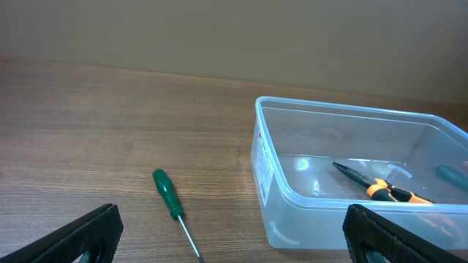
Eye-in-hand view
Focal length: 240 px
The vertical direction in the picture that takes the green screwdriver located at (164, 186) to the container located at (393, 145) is up.
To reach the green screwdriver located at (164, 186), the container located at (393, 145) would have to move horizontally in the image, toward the left.
